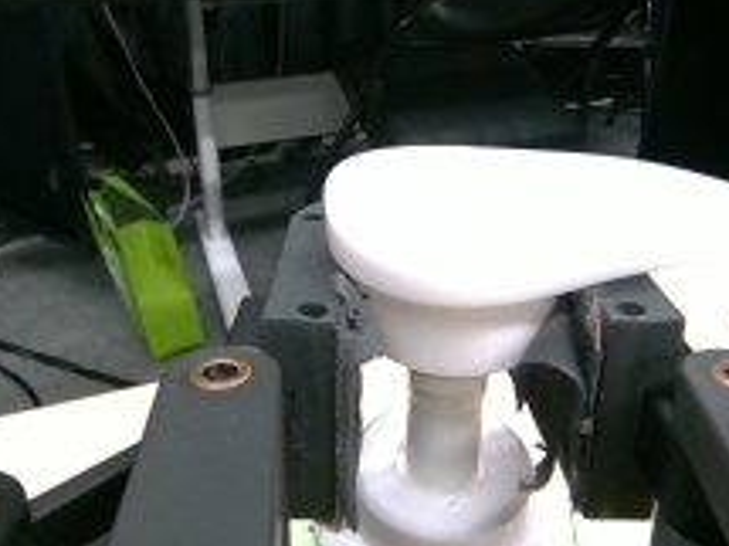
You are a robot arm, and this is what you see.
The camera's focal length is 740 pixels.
For this photo, is pixel column 137, row 59 or pixel column 669, row 351 closer to the camera?

pixel column 669, row 351

Depth of pixel column 530, row 269 from the viewer (inches)?

3.2

Please determine how far apart pixel column 669, row 351 and pixel column 378, row 337 are. Use inches.

1.4

Give the depth of pixel column 635, row 456 relative to the camera. Use inches.

3.4

How far away does pixel column 378, row 337 sit from the point where this was shot (inches)?

3.7

From the camera, how far is pixel column 550, row 334 (inches)?

3.6

Quick one: depth of pixel column 452, row 459 (inches)?

4.0

